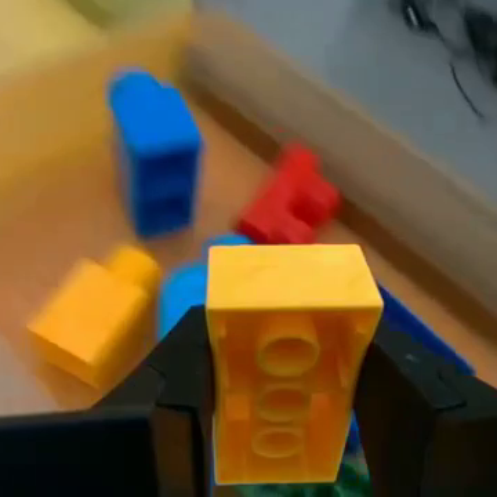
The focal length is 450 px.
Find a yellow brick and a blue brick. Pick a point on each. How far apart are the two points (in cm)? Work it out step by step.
Yellow brick: pixel (294, 301), depth ≈ 8.4 cm
Blue brick: pixel (156, 129), depth ≈ 19.4 cm
Offset in the image plane ≈ 7.8 cm
Depth offset = 19.4 − 8.4 = 11.0 cm
Straight-line distance = √(offset in the image plane² + depth offset²) = √(7.8² + 11.0²) = 13.5 cm
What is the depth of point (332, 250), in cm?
9.8
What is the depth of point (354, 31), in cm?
196.9
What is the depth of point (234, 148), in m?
0.280
